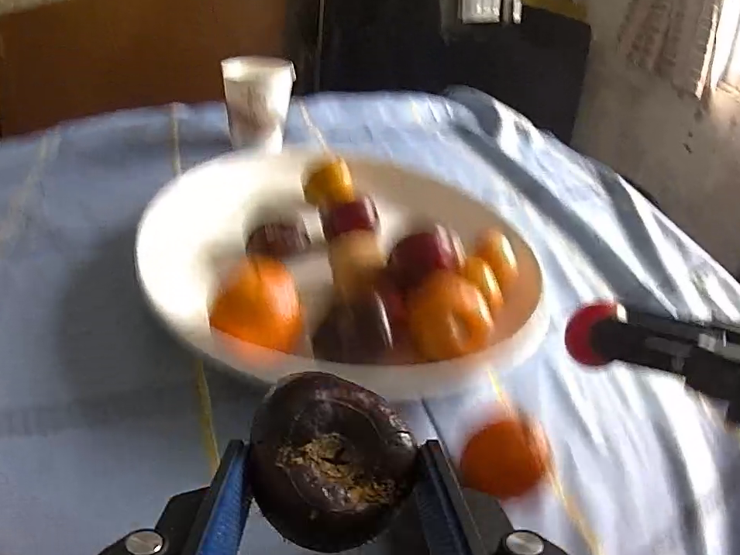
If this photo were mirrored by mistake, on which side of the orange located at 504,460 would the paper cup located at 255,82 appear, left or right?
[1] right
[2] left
[1]
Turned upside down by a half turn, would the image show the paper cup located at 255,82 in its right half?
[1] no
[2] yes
[2]
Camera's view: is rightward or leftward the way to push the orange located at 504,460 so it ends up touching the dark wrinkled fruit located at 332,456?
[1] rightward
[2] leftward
[2]
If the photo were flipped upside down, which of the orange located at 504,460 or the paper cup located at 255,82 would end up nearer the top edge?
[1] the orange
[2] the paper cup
[1]
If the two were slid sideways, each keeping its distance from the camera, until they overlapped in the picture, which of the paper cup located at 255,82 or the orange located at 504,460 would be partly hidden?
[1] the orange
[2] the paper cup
[2]
